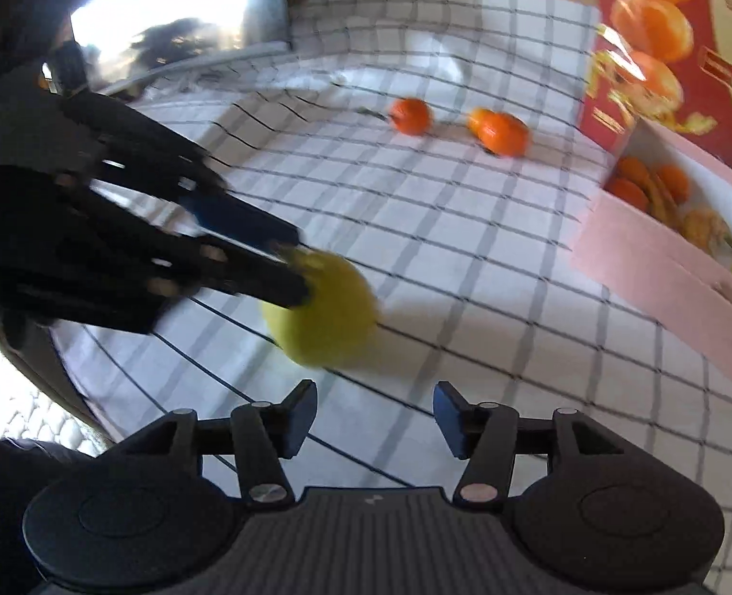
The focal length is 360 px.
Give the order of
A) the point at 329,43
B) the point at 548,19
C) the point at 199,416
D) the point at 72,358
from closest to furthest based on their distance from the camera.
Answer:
1. the point at 199,416
2. the point at 72,358
3. the point at 548,19
4. the point at 329,43

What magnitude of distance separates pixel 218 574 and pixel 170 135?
0.568ft

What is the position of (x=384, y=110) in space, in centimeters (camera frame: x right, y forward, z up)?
(2.2, 40.6, 23.5)

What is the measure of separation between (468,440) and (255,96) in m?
0.47

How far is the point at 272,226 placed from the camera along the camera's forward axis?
0.573 feet

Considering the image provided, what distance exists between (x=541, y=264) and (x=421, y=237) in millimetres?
90

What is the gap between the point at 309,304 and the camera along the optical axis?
164 millimetres

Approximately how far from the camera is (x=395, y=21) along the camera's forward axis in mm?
379

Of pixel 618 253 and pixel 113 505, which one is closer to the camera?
pixel 113 505

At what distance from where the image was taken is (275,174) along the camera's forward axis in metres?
0.34

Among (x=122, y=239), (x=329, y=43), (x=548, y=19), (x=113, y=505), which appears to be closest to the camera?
(x=113, y=505)

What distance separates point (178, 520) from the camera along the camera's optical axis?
0.04 m

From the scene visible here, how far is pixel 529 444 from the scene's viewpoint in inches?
3.15

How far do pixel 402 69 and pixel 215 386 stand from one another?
42.0 centimetres

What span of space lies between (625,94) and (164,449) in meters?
0.44

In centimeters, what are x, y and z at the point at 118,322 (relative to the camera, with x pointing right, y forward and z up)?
(-7.2, 8.5, -0.7)

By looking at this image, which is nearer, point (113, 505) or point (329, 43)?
point (113, 505)

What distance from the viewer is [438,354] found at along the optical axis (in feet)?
0.66

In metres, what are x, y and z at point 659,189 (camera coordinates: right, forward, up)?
(0.252, 0.220, 0.095)

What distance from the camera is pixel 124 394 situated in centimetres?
20.7

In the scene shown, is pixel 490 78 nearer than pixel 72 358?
No

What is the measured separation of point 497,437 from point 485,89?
0.42 metres

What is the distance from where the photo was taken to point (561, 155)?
31.4cm
